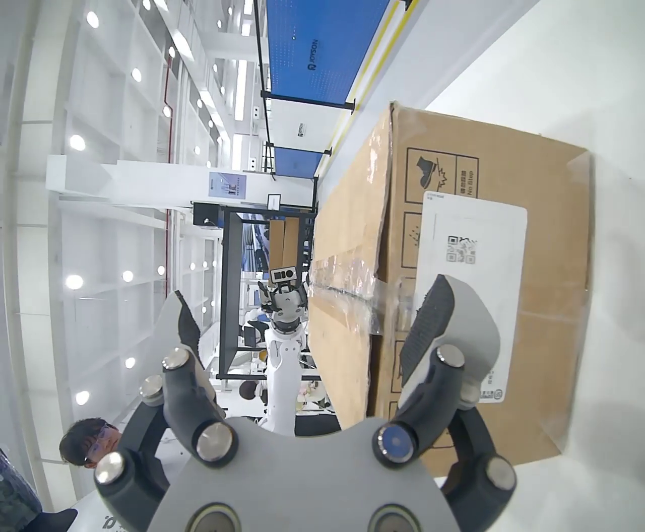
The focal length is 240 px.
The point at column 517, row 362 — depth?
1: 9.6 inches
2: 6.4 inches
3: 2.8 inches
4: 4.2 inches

2

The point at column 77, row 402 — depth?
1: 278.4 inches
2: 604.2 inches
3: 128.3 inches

3

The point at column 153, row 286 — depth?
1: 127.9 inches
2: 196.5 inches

2

